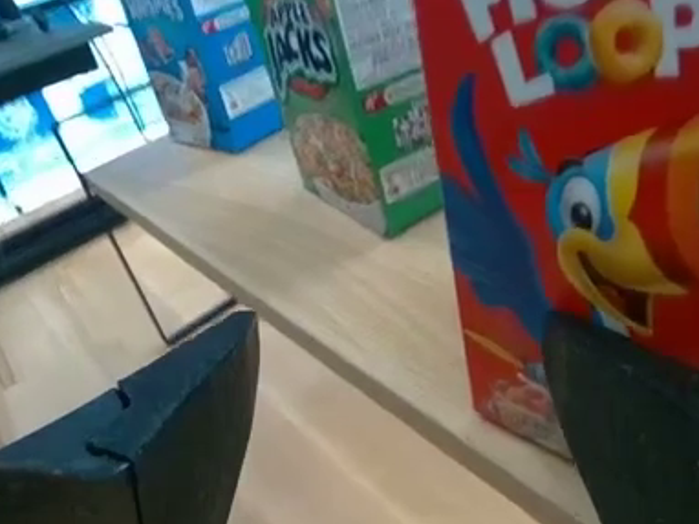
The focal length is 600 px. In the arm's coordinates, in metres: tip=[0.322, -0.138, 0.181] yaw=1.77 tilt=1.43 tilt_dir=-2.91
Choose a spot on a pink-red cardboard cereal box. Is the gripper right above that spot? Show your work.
Pink-red cardboard cereal box: pixel (679, 160)
Where the gripper would land: (449, 497)
Error right in the picture ≈ 0.043 m
Error up in the picture ≈ -0.012 m (measured parallel to the ground, though from here the point appears above the landing spot)
Picture right, in the arm's axes = (cos(yaw), sin(yaw)) = (cos(1.77), sin(1.77)) = (-0.198, 0.980)
Picture up, in the arm's axes = (-sin(yaw), cos(yaw)) = (-0.980, -0.198)
Move = error right * picture right + error up * picture up = 0.043 * (-0.198, 0.980) + (-0.012) * (-0.980, -0.198) = (0.003, 0.045) m
Goal = tip + move = (0.322, -0.138) + (0.003, 0.045) = (0.325, -0.093) m
Distance to move = sqrt(0.003^2 + 0.045^2) = 0.045 m
Lined up (within 0.02 m)? 0.045 >= 0.02, so no
